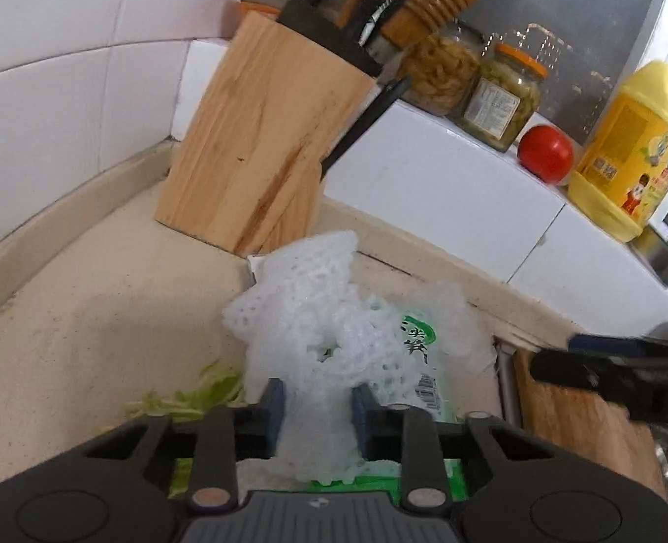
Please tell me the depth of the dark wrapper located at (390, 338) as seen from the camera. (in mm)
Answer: not in the image
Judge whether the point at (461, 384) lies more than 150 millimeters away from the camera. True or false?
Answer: true
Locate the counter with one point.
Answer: (69, 316)
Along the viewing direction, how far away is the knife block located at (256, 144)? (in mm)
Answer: ~274 millimeters
